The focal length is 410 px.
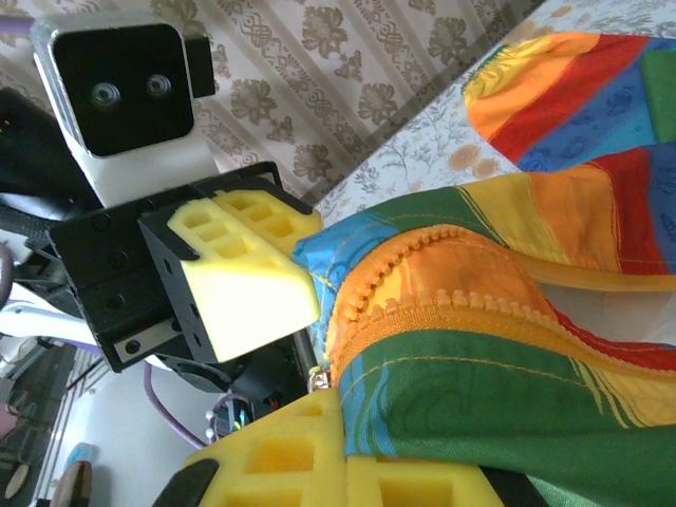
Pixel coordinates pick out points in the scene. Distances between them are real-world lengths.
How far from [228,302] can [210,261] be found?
13mm

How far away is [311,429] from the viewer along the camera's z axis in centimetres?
7.2

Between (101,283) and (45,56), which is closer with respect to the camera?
(45,56)

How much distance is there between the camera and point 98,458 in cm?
62.4

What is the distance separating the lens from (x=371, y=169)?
594mm

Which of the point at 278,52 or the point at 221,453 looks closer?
the point at 221,453

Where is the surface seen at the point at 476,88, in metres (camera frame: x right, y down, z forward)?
(0.172, -0.208, 0.518)

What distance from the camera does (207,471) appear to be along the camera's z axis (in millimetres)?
60

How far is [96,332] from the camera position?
5.96 inches

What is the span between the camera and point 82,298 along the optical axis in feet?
0.482

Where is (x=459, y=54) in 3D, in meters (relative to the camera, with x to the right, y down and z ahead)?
(0.188, -0.314, 0.647)

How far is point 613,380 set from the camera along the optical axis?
79mm

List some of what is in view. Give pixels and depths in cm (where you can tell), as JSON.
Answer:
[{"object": "green fabric", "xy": [496, 391], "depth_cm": 6.9}, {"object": "slider", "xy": [317, 378]}]

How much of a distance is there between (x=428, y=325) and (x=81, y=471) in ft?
2.305

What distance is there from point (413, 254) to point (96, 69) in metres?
0.115

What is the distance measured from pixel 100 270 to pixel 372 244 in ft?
0.346

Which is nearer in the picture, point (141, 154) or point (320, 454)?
point (320, 454)

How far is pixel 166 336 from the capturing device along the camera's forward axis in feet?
0.562
